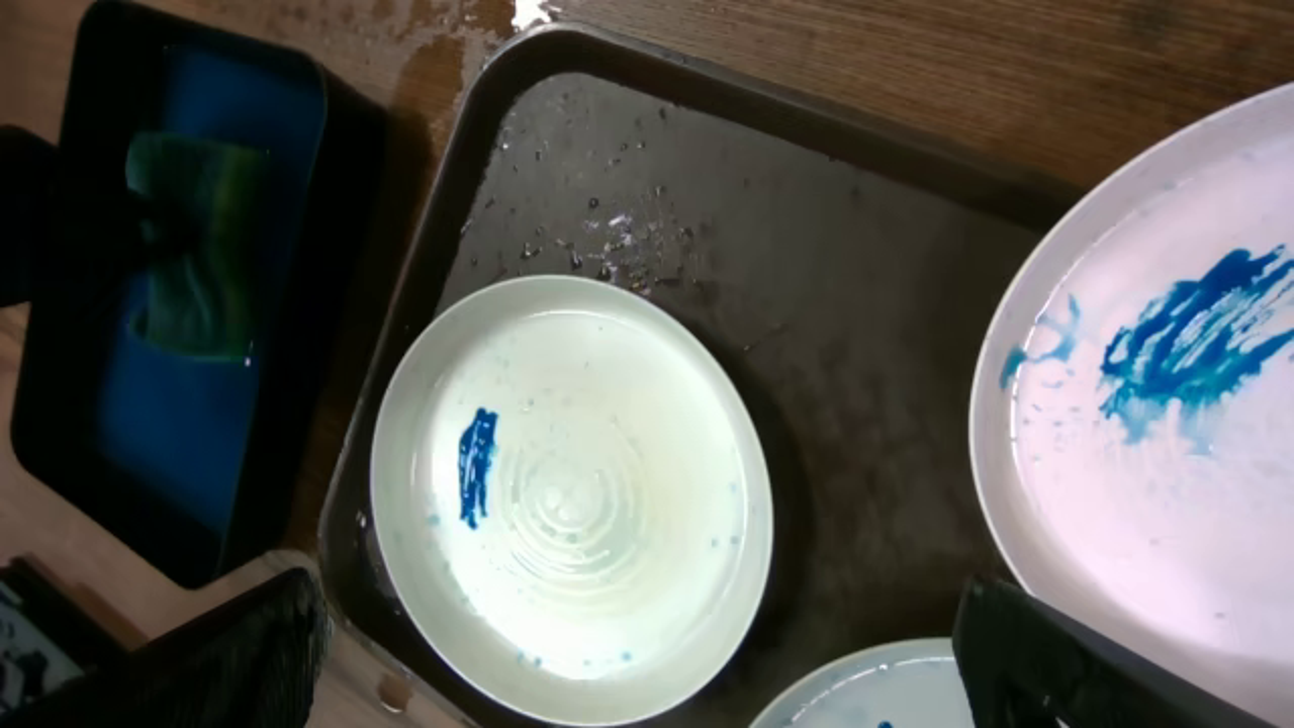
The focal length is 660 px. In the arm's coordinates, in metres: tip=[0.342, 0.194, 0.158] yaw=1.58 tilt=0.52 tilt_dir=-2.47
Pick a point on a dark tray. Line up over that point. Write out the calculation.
Dark tray: pixel (829, 261)
Spot straight below the gripper: (789, 443)
Offset right in the picture ≈ 0.015 m
Offset up in the picture ≈ 0.069 m
Picture right, in the arm's axes = (cos(yaw), sin(yaw)) = (cos(1.58), sin(1.58)) = (-0.009, 1.000)
Picture up, in the arm's axes = (-sin(yaw), cos(yaw)) = (-1.000, -0.009)
Move = offset right · picture right + offset up · picture up = 0.015 · (-0.009, 1.000) + 0.069 · (-1.000, -0.009) = (-0.069, 0.014) m
Goal = tip + move = (0.342, 0.194) + (-0.069, 0.014) = (0.273, 0.208) m
Length of the move = √((-0.069)² + 0.014²) = 0.070 m
Already lined up (within 0.02 m)? 0.070 ≥ 0.02, so no
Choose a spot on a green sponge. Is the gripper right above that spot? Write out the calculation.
Green sponge: pixel (195, 174)
Spot straight below the gripper: (789, 443)
Offset right in the picture ≈ -0.294 m
Offset up in the picture ≈ 0.125 m
Picture right, in the arm's axes = (cos(yaw), sin(yaw)) = (cos(1.58), sin(1.58)) = (-0.009, 1.000)
Picture up, in the arm's axes = (-sin(yaw), cos(yaw)) = (-1.000, -0.009)
Move = offset right · picture right + offset up · picture up = -0.294 · (-0.009, 1.000) + 0.125 · (-1.000, -0.009) = (-0.122, -0.295) m
Goal = tip + move = (0.342, 0.194) + (-0.122, -0.295) = (0.220, -0.101) m
Length of the move = √((-0.122)² + (-0.295)²) = 0.319 m
Lined up (within 0.02 m)? 0.319 ≥ 0.02, so no
